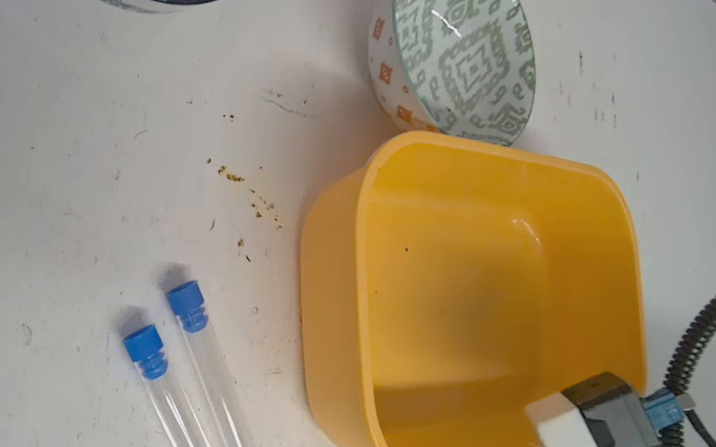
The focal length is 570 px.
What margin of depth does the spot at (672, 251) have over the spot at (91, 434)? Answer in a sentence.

Depth difference is 412 millimeters.

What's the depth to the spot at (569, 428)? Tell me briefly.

270 millimeters.

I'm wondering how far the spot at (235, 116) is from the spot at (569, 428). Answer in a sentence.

That's roughly 211 millimeters.

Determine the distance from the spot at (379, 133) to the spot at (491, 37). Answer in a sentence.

They're about 93 millimeters apart.

